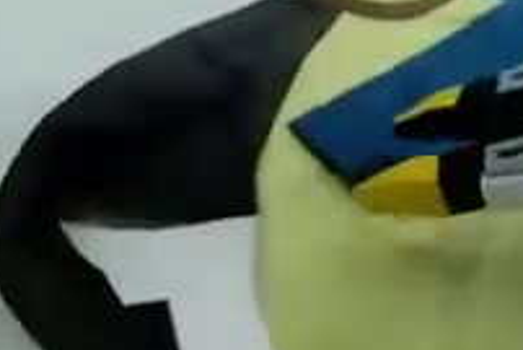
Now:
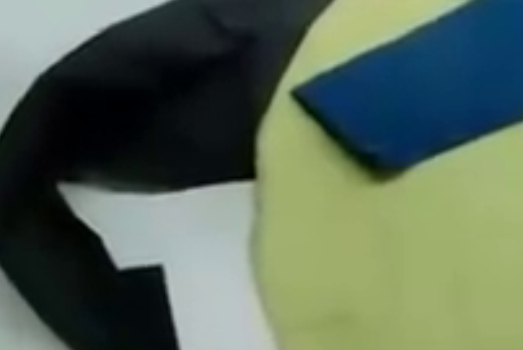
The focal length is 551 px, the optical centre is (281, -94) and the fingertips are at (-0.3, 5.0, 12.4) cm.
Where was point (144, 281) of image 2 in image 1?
[150, 316]
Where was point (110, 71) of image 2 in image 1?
[110, 112]
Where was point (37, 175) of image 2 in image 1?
[41, 215]
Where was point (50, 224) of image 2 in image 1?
[54, 262]
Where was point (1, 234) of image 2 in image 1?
[5, 272]
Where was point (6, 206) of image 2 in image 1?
[10, 245]
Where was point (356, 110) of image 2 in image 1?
[352, 141]
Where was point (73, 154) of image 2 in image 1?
[76, 194]
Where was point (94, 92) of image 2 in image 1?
[96, 133]
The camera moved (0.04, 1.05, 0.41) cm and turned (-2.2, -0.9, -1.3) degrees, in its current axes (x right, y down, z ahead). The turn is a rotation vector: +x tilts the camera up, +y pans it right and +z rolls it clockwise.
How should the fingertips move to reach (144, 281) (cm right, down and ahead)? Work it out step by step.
Same point in image 1: (150, 316)
Lens distortion: too large to triangulate
Depth ≈ 21.8 cm
Right of the camera ≈ -6.7 cm
Down from the camera ≈ 18.4 cm
From the fingertips = (right, down, depth) − fingertips = (-6.7, 18.4, 21.8) − (-0.3, 5.0, 12.4) = (-6.4, 13.4, 9.4) cm
Would closing now pinch that exact spot? no
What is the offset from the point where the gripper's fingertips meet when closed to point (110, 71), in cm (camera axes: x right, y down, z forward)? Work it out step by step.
Same point in image 1: (110, 112)
Lens distortion: too large to triangulate
Depth ≈ 27.6 cm
Right of the camera ≈ -9.2 cm
Down from the camera ≈ 8.8 cm
From the fingertips = (right, down, depth) − fingertips = (-9.2, 8.8, 27.6) − (-0.3, 5.0, 12.4) = (-8.9, 3.8, 15.2) cm
Would closing now pinch that exact spot? no
